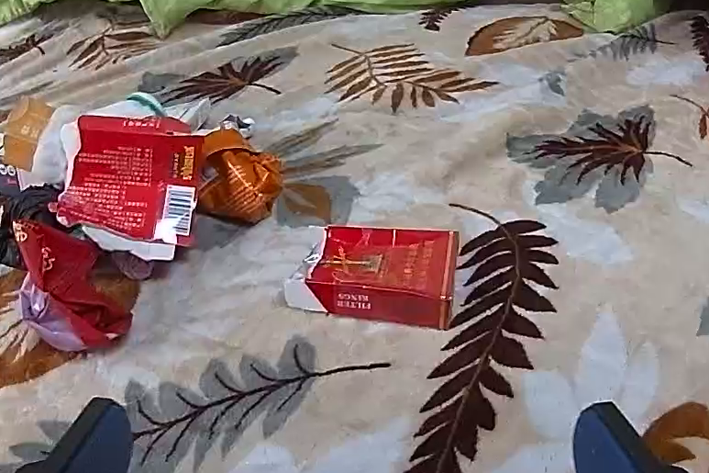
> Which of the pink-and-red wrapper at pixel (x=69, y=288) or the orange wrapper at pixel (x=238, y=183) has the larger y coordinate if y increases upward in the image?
the orange wrapper
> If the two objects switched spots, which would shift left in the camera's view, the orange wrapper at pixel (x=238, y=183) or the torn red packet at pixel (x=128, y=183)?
the orange wrapper
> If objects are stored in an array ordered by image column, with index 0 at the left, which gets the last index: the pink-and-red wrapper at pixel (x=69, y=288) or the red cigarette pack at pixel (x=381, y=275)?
the red cigarette pack
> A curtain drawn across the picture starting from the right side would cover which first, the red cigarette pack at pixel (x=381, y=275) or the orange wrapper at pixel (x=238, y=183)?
the red cigarette pack
